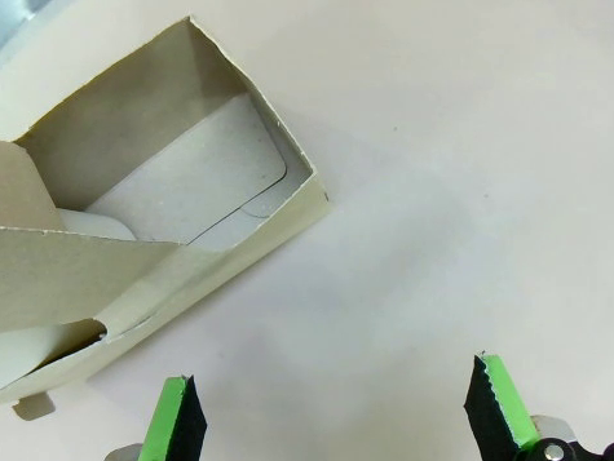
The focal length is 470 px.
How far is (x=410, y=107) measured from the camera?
0.807 ft

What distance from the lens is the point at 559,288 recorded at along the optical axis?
22.3 centimetres

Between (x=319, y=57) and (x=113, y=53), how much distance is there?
13.7cm

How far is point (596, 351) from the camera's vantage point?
0.216m

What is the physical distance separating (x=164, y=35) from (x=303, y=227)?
0.388ft

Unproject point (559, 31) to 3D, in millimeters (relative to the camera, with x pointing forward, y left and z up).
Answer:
(239, -152, 123)

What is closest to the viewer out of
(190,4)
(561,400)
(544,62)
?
(561,400)

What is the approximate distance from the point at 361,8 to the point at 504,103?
0.100 meters

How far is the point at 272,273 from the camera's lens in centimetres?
24.6

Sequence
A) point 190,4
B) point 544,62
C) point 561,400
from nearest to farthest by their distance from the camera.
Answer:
point 561,400
point 544,62
point 190,4

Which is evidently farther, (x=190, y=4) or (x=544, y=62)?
(x=190, y=4)

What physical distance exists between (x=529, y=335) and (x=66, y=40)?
0.349m

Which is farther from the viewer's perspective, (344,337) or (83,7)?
(83,7)

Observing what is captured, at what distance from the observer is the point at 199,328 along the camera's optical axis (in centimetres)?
24.8

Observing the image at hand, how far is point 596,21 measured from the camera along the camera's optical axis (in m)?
0.236

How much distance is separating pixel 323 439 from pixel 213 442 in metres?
0.062

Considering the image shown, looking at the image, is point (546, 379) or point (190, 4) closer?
point (546, 379)

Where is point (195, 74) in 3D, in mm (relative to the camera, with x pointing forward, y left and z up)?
(213, 53, 76)

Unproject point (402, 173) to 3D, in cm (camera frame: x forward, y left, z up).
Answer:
(24.2, -5.0, 3.0)

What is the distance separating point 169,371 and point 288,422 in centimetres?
7.3

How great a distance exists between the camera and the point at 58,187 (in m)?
0.225

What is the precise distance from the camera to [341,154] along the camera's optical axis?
0.248m

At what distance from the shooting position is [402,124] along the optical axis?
24.5 centimetres
